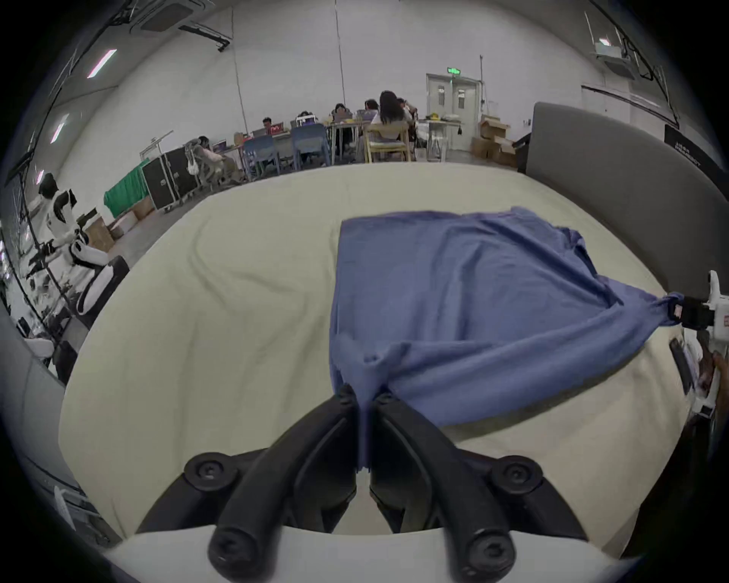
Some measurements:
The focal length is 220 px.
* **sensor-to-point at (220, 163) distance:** 2569mm
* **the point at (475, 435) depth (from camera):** 170mm
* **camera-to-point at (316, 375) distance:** 235mm
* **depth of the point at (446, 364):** 172mm
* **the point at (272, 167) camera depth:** 3697mm
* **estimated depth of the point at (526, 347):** 166mm
